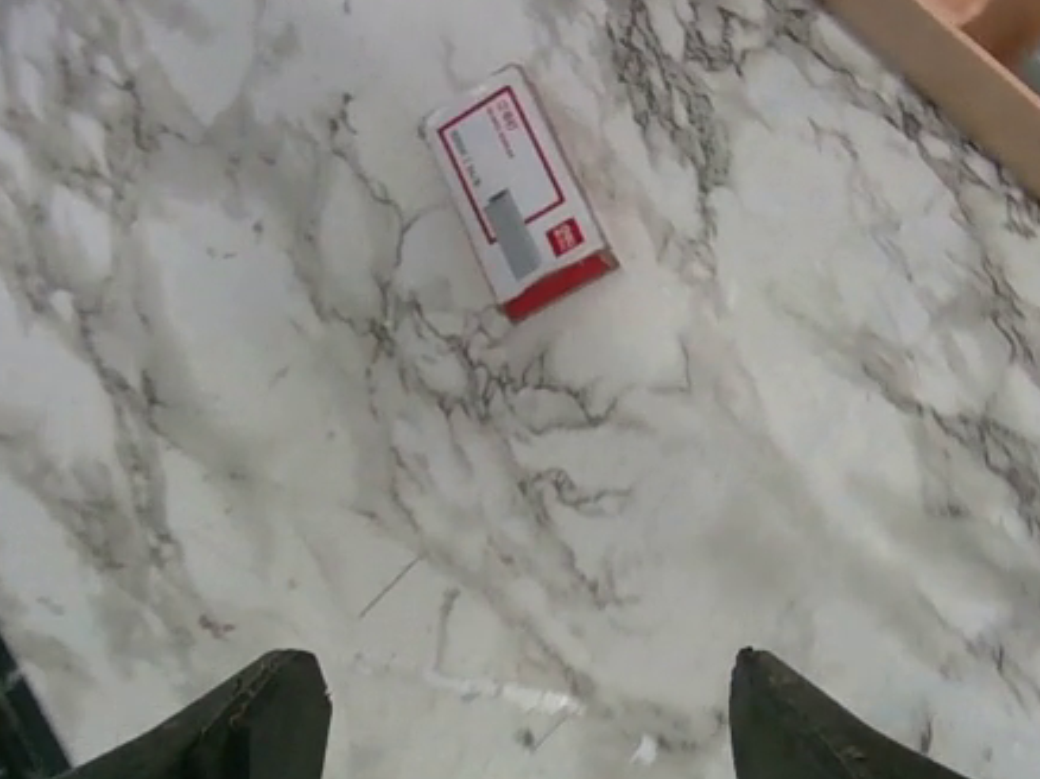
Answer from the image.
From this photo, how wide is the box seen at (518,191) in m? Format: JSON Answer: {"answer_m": 0.035}
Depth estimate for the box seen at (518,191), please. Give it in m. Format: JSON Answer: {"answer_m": 0.312}
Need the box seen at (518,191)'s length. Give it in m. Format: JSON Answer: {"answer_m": 0.070}
